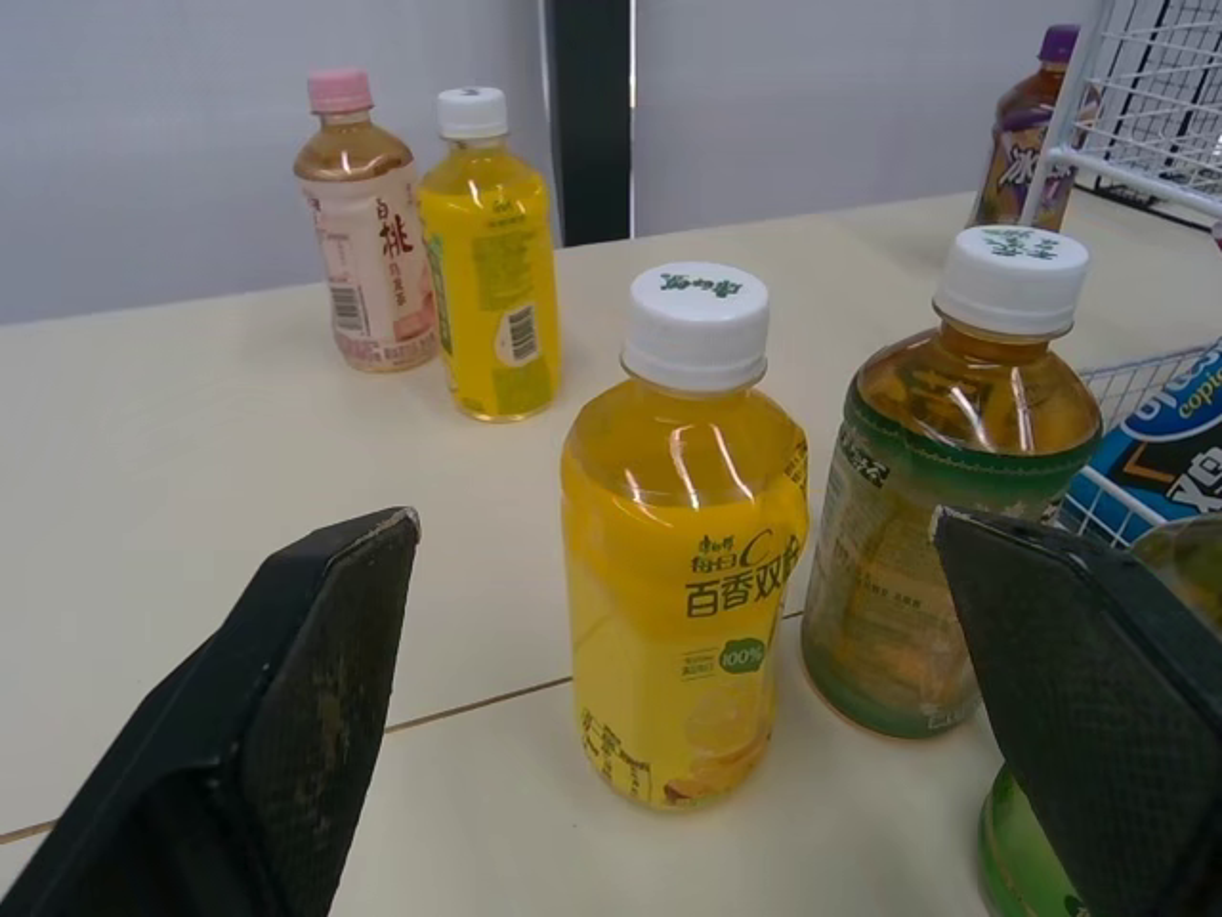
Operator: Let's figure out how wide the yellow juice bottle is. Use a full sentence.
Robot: For the yellow juice bottle, the width is 0.058 metres.
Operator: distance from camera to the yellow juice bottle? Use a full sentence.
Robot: Measured from the camera, the yellow juice bottle is 0.167 metres away.
